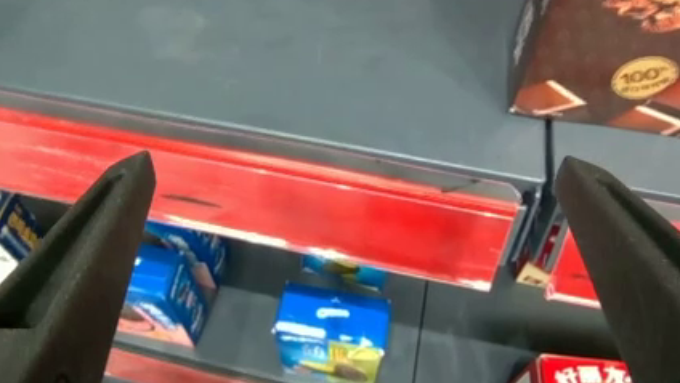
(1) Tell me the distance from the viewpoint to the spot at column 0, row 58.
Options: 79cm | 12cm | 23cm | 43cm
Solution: 23cm
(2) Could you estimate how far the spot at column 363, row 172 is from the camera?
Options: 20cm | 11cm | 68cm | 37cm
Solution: 20cm
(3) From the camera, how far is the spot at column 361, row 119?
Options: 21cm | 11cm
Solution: 21cm
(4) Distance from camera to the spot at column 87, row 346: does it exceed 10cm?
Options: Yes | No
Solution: No
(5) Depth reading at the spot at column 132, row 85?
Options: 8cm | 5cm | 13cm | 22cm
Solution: 22cm
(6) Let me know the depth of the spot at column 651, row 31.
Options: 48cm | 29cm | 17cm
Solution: 17cm
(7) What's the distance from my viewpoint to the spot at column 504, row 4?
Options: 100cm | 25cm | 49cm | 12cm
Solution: 25cm
